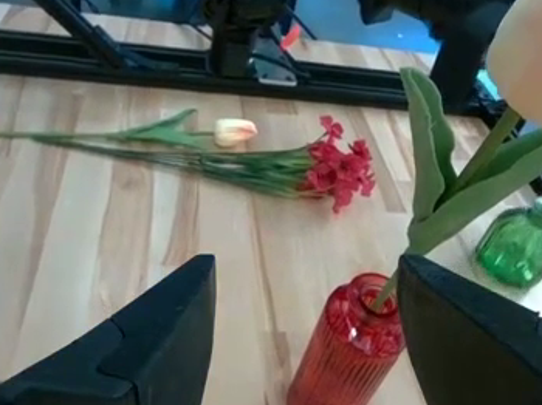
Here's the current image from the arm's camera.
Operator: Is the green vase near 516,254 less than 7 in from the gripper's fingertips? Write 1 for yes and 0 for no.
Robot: 0
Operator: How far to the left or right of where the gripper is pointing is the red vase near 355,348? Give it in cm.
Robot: Right: 3.5 cm.
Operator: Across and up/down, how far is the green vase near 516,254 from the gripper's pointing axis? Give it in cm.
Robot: Right: 21.7 cm; down: 16.2 cm.
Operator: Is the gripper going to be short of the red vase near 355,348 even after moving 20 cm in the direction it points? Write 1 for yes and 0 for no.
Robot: 0
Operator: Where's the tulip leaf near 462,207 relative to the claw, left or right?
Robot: Right.
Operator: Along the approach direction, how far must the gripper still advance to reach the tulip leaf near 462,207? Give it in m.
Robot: 0.062 m.
